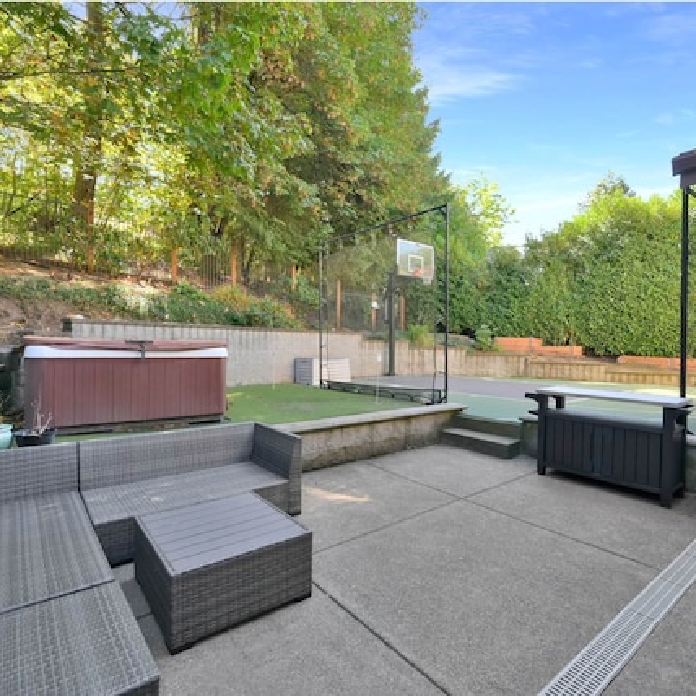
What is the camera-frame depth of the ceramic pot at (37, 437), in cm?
276.6
